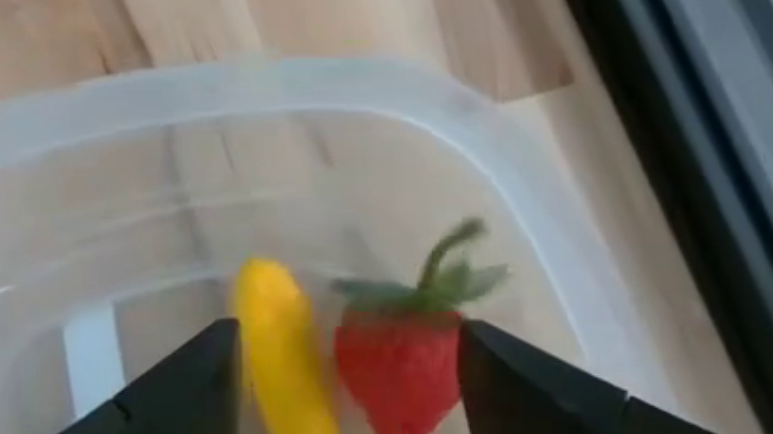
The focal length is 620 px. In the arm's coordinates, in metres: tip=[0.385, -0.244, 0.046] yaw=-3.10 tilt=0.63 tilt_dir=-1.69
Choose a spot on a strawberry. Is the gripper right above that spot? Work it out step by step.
Strawberry: pixel (400, 321)
Going straight down, the gripper lands at: (335, 360)
Offset right in the image ≈ 0.013 m
Offset up in the image ≈ 0.007 m
Image right, in the arm's axes = (cos(yaw), sin(yaw)) = (cos(-3.10), sin(-3.10)) = (-0.999, -0.042)
Image up, in the arm's axes = (-sin(yaw), cos(yaw)) = (0.042, -0.999)
Move = offset right × image right + offset up × image up = 0.013 × (-0.999, -0.042) + 0.007 × (0.042, -0.999) = (-0.013, -0.008) m
Target = tip + move = (0.385, -0.244) + (-0.013, -0.008) = (0.372, -0.252) m
Length of the move = √((-0.013)² + (-0.008)²) = 0.015 m
Lined up (within 0.02 m)? 0.015 < 0.02, so yes
